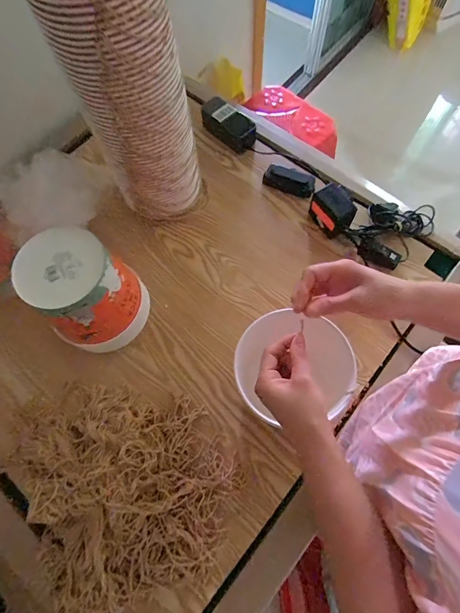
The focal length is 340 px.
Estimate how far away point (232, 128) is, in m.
0.723
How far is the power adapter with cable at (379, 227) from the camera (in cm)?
65.6
